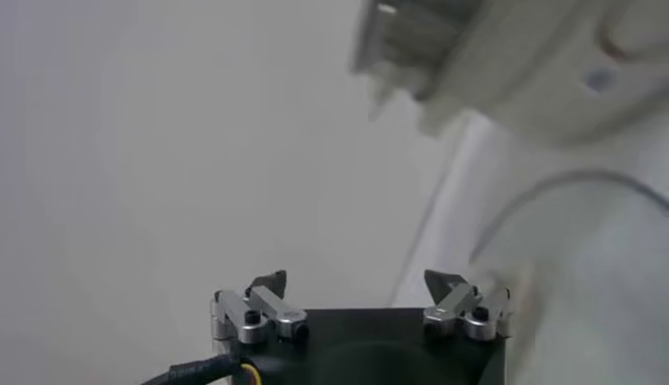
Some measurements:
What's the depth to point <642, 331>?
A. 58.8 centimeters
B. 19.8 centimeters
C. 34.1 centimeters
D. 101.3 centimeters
B
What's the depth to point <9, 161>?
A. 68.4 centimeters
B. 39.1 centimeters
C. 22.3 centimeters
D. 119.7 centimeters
A
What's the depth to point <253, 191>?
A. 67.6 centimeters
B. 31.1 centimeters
A
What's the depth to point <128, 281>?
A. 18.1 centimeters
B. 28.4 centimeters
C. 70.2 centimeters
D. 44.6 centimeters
C
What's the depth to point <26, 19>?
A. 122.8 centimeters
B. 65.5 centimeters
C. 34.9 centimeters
B
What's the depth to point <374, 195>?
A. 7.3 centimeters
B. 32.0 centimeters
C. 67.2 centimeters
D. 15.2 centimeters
C
